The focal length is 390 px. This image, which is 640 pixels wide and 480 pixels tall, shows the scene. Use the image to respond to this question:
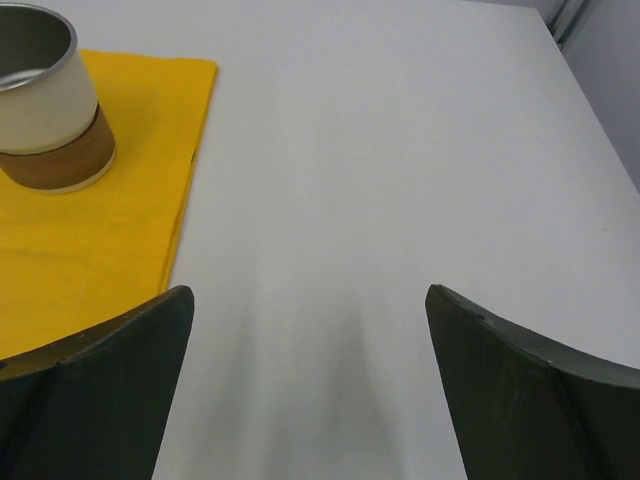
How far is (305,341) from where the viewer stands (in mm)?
217

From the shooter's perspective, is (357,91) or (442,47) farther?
(442,47)

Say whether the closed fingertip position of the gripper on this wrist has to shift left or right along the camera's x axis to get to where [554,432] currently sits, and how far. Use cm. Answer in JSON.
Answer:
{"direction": "right", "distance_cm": 4.8}

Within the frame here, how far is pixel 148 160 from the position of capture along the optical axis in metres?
0.272

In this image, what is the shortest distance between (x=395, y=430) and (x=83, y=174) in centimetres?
23.9

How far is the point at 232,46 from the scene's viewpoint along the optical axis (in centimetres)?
35.3

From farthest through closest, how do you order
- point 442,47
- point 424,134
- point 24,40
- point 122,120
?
point 442,47
point 424,134
point 122,120
point 24,40

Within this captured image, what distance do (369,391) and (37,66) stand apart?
274 millimetres

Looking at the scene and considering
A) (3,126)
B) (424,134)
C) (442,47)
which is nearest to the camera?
(3,126)

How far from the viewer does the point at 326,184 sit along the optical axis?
27.8 cm

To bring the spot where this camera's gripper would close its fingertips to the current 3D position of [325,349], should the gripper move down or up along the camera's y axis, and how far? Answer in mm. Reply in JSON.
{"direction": "down", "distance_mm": 38}

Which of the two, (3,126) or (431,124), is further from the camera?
(431,124)

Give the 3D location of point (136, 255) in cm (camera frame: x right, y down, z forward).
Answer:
(-11.0, 0.7, 23.3)

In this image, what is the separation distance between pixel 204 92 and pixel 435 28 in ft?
0.833

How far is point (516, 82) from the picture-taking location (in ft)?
1.208

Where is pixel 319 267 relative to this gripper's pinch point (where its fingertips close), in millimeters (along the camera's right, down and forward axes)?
(3, -5, 94)

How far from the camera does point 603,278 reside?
260mm

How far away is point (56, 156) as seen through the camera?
0.742 feet

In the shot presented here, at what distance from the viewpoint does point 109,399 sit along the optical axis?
8.9 centimetres

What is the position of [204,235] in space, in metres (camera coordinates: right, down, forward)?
(-0.072, -0.005, 0.246)

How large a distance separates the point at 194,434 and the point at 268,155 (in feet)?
0.614

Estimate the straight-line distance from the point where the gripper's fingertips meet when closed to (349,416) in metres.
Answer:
0.086

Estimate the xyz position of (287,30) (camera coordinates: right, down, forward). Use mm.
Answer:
(-31, -206, 376)

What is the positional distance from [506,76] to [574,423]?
0.384 m

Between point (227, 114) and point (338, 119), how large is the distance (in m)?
0.088

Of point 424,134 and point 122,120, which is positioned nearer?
point 122,120

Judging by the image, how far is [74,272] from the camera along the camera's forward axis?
22.3 centimetres
